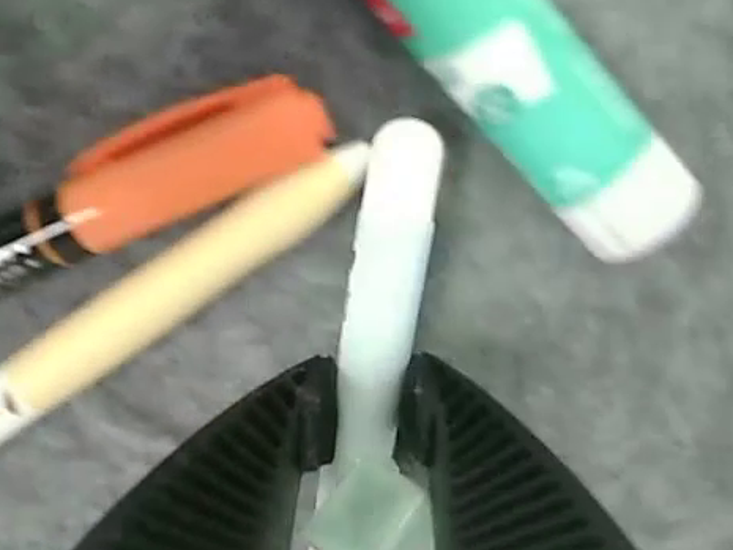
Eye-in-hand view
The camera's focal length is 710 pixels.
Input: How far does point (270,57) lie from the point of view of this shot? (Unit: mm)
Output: The camera is 118 millimeters from point (270,57).
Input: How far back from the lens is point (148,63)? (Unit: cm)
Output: Roughly 11.7 centimeters from the viewpoint.
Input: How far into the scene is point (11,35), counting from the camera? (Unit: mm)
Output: Looks like 115 millimeters.
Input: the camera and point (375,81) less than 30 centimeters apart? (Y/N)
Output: Y
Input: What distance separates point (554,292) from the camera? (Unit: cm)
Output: I'd say 13.2 centimeters.
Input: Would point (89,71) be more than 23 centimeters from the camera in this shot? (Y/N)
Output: N
